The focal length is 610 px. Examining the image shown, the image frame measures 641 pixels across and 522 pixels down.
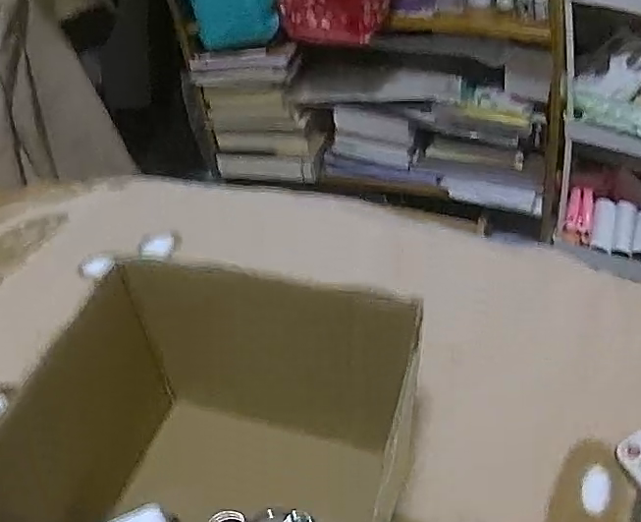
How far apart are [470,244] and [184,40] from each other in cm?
82.1

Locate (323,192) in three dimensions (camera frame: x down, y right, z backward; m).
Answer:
(-0.137, 0.010, -1.213)

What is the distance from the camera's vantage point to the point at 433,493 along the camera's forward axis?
0.288m

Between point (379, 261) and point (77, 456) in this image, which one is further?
point (379, 261)

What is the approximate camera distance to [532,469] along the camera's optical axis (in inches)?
11.65

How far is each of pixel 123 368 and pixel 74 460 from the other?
0.053m

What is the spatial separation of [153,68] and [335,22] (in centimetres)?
49.1

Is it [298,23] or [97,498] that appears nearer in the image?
[97,498]

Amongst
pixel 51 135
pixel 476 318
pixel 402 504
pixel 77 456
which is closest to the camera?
pixel 77 456

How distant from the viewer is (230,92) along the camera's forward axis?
1118mm

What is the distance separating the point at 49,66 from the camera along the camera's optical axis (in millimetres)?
1059

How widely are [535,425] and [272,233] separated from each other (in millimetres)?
251

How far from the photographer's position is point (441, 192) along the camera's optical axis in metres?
1.126

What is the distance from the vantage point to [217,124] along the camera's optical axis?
1.178 metres

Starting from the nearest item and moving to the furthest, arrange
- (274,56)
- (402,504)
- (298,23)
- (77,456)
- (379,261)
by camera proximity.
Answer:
1. (77,456)
2. (402,504)
3. (379,261)
4. (298,23)
5. (274,56)

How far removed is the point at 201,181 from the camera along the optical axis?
1.287m

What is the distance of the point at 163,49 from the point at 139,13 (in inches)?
3.85

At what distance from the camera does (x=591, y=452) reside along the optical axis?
0.988 ft

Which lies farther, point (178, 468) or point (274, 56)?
point (274, 56)

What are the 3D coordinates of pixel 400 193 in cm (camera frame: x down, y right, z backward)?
(-13.4, 16.0, -117.5)

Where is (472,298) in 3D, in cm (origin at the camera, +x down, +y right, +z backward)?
(2.1, 10.4, -40.4)

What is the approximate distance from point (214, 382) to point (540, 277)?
24.9 centimetres

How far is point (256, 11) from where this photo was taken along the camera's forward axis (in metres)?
0.984
